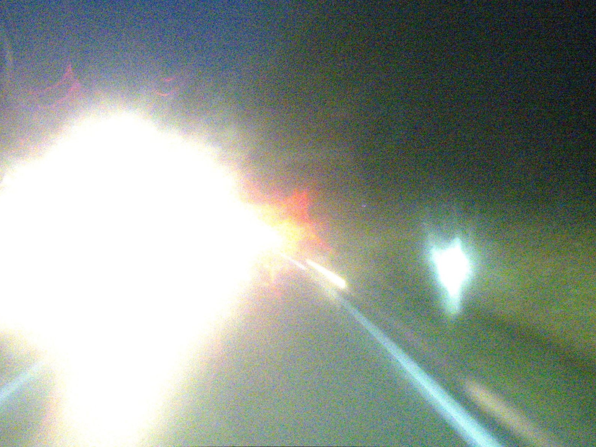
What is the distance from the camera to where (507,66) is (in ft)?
103

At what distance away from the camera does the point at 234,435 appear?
836 centimetres

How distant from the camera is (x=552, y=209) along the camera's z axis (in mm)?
25368

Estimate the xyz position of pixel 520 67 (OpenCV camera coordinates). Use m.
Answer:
(5.46, -3.80, 31.29)

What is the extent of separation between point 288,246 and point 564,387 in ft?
47.3

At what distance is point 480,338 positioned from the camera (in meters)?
12.9

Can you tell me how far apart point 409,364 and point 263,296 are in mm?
11466

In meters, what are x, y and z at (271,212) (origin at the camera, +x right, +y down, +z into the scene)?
(-0.49, -0.21, 23.66)

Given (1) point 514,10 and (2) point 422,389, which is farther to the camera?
(1) point 514,10

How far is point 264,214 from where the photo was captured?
77.5 ft

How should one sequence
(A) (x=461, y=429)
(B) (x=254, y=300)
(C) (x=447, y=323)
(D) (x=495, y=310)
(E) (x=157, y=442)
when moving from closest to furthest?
(E) (x=157, y=442) < (A) (x=461, y=429) < (C) (x=447, y=323) < (D) (x=495, y=310) < (B) (x=254, y=300)

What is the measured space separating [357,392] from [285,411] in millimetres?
1345

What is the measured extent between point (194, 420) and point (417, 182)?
36455 millimetres

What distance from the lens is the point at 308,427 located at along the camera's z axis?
8779mm

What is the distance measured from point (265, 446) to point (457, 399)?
2.26 meters

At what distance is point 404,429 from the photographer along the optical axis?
8762 mm

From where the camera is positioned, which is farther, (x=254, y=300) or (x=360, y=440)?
(x=254, y=300)

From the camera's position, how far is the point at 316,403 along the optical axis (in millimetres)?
9674

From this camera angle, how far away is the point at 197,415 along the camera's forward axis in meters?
9.29

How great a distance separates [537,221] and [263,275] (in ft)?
17.3

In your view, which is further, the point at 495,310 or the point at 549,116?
the point at 549,116

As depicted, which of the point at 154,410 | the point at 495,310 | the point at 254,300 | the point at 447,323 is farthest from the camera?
the point at 254,300

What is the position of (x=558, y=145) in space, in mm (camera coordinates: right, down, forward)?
(5524, -1641, 27154)
